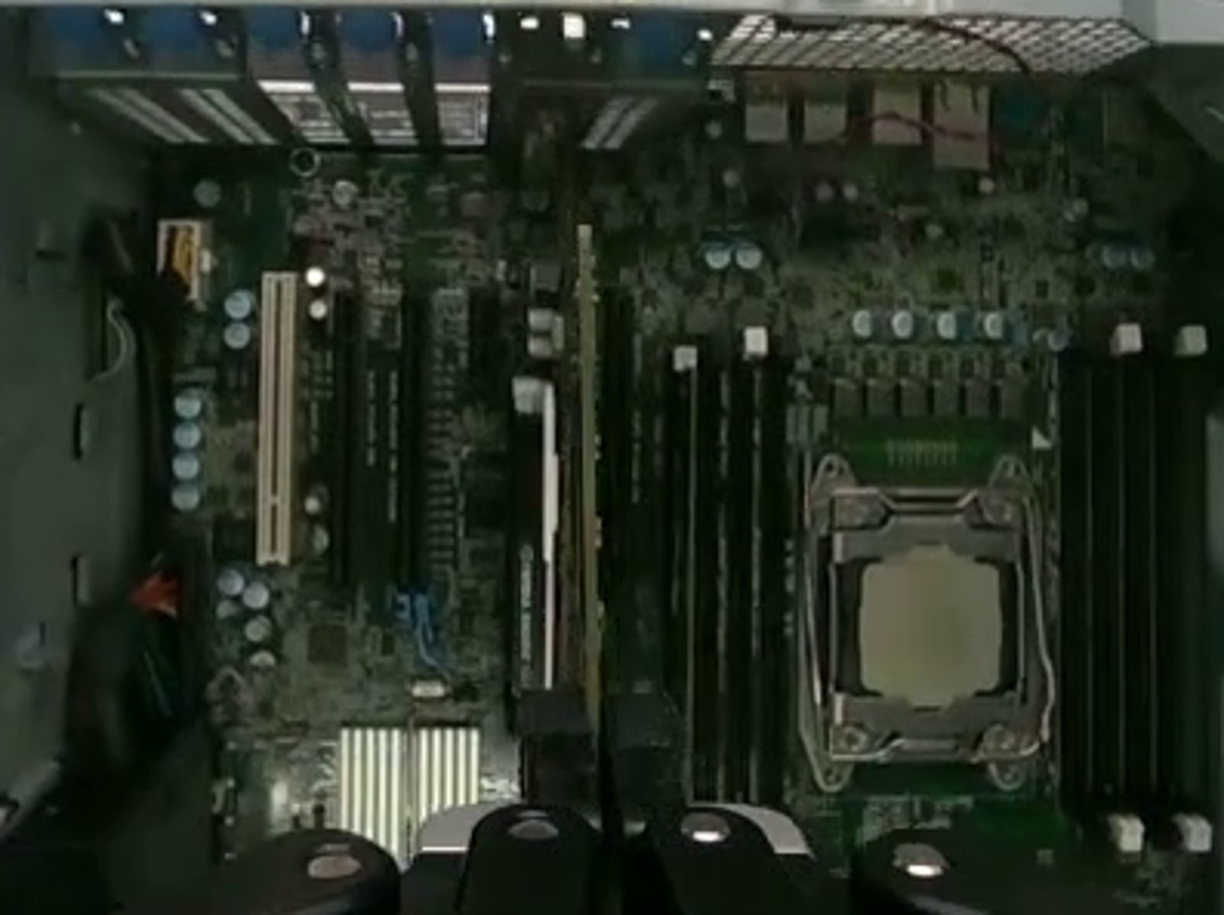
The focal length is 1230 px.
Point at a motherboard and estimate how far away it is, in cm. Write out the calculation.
Location: (676, 417)
Opposite edges: (173, 501), (1060, 461)
Span in the image = √((1060 − 173)² + (501 − 461)²) = 888 px
True span ≈ 27.2 cm
Distance = focal length × true span / span in the image = 1230 × 27.2 / 888 = 37.7 cm
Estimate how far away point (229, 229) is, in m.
0.37
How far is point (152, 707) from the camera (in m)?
0.33
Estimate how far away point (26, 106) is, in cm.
26.7
